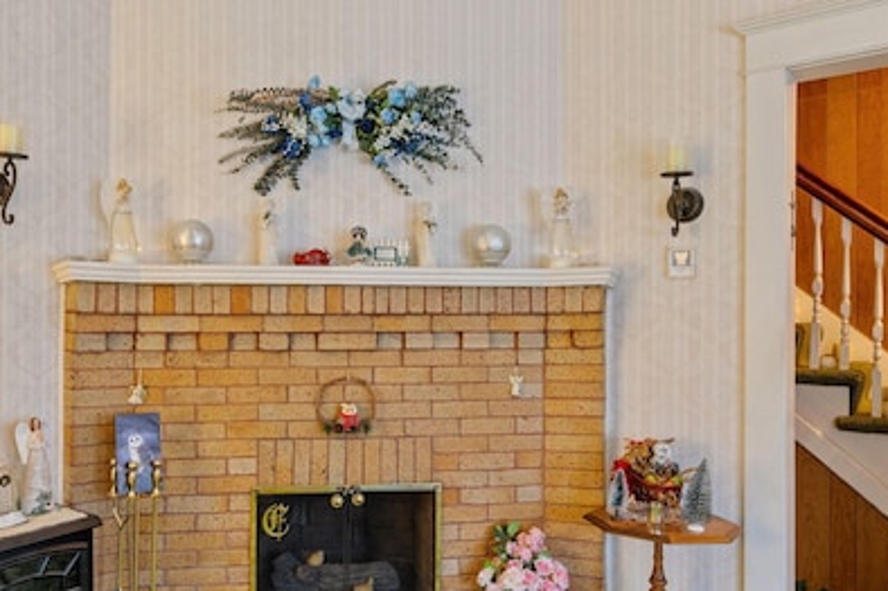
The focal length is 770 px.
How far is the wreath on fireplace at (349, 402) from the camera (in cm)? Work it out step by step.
Edge pixels: (315, 405), (376, 405)
Actual size ~ 24.1 cm
Apparent size = 376 - 315 = 61 px
Distance = focal length * actual size / apparent size = 770 * 24.1 / 61 = 304.2 cm
